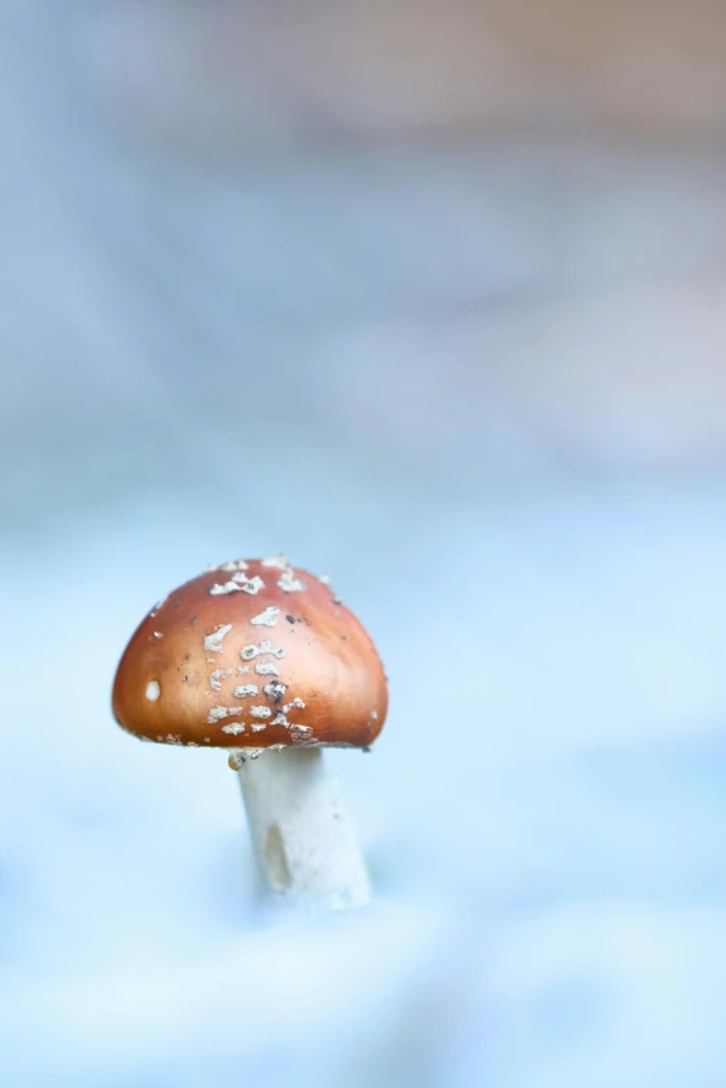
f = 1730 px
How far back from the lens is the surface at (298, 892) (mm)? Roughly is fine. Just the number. 381
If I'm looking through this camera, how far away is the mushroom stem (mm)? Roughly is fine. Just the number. 382
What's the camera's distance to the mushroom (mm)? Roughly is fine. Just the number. 350
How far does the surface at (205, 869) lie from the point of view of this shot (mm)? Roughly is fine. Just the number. 401
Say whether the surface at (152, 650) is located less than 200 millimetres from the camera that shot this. no
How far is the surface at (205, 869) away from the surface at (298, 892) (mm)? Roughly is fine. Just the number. 29
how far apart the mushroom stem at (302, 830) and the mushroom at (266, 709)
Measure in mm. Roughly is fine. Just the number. 44
